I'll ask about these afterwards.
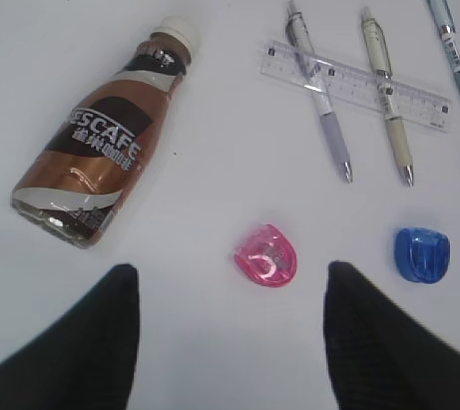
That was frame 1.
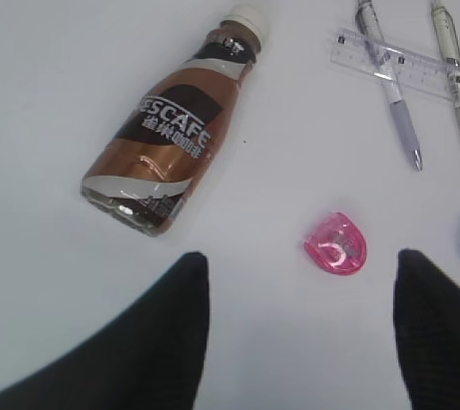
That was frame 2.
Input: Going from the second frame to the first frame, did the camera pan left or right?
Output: Right.
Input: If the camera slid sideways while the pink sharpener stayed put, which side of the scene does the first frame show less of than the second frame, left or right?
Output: Left.
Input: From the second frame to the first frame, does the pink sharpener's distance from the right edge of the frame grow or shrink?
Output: Grow.
